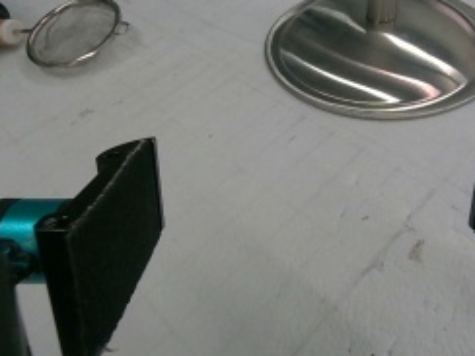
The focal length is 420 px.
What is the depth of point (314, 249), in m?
0.177
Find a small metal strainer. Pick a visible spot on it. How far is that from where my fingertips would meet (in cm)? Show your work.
Where the fingertips would meet: at (305, 170), depth ≈ 11.2 cm
Small metal strainer: at (71, 34), depth ≈ 32.1 cm
Forward = object depth - fingertip depth = 32.1 - 11.2 = 20.9 cm
Right of the fingertips ≈ -16.2 cm
Down from the fingertips ≈ -9.2 cm
Total distance = √(forward² + right² + down²) = √(20.9² + (-16.2)² + (-9.2)²) = 28.0 cm
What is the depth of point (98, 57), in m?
0.298
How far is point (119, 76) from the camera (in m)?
0.279
